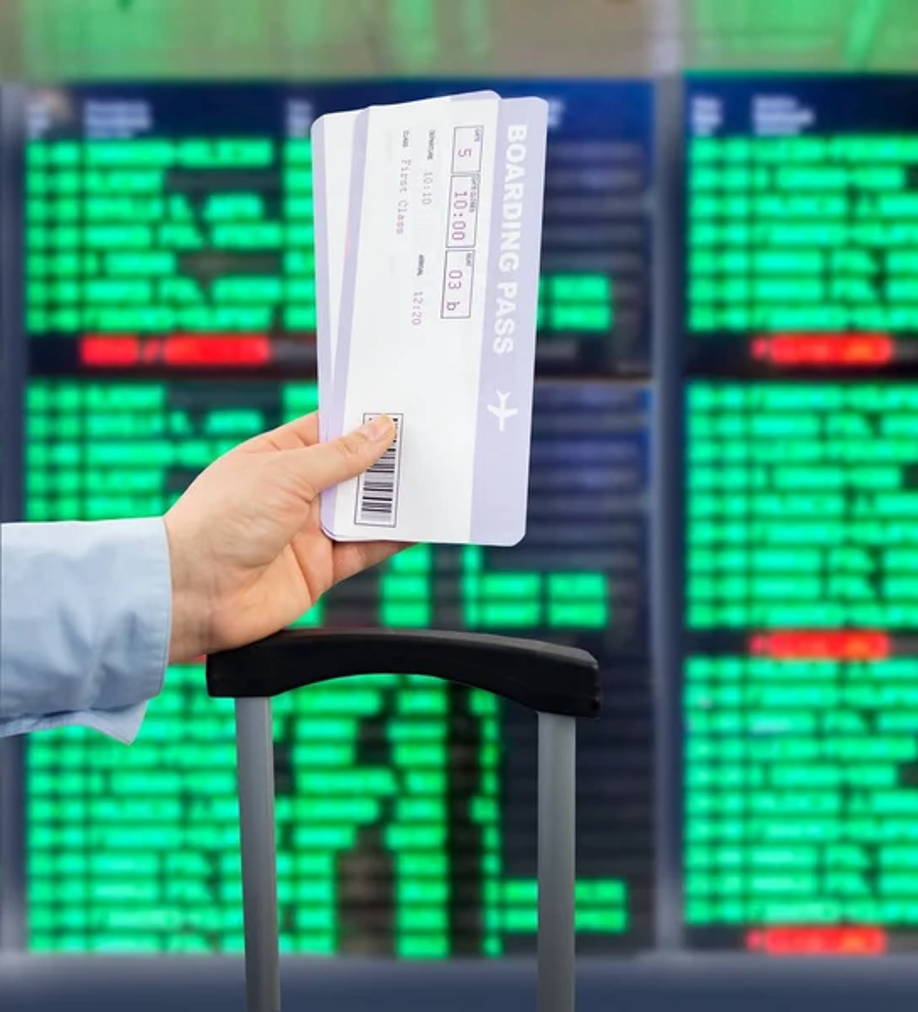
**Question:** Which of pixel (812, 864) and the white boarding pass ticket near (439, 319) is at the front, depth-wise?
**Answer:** The white boarding pass ticket near (439, 319).

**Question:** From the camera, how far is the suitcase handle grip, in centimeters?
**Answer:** ~68.1 centimeters.

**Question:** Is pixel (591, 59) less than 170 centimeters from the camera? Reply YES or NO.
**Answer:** YES.

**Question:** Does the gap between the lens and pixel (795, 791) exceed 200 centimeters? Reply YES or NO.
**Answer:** NO.

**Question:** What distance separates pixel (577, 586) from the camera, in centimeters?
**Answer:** ~96.6 centimeters.

